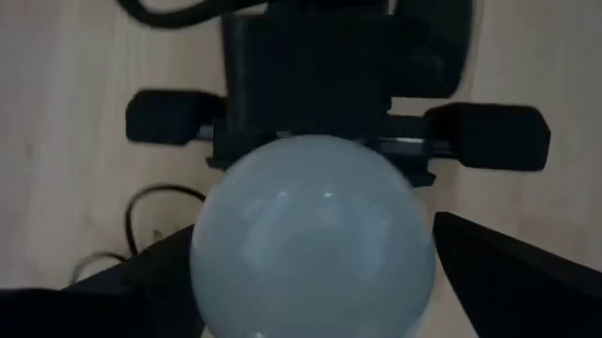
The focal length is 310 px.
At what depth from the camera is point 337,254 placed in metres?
0.06

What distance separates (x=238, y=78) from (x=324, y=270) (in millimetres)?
55

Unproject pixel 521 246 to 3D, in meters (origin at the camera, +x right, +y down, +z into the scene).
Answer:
(0.053, 0.018, 0.074)

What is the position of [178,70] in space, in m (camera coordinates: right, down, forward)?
(-0.093, -0.075, 0.224)

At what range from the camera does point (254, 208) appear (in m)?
0.07

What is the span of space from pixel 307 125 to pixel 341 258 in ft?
0.12

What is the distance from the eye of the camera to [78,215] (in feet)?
0.74

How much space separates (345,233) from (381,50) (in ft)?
0.16

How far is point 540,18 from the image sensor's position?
21.2cm

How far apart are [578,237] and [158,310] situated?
0.872 feet

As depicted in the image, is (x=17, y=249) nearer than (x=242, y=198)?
No

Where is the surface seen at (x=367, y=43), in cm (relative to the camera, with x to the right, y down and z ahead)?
(1.6, -3.3, 7.8)

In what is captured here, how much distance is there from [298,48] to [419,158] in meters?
0.08

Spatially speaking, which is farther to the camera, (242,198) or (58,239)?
(58,239)

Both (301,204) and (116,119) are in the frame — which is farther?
(116,119)

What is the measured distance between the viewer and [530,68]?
0.21 metres

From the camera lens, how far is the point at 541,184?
0.21 m

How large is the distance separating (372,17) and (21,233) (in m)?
0.29

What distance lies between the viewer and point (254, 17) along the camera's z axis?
7.9cm

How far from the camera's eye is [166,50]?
0.739ft

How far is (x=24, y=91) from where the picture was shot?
0.754ft
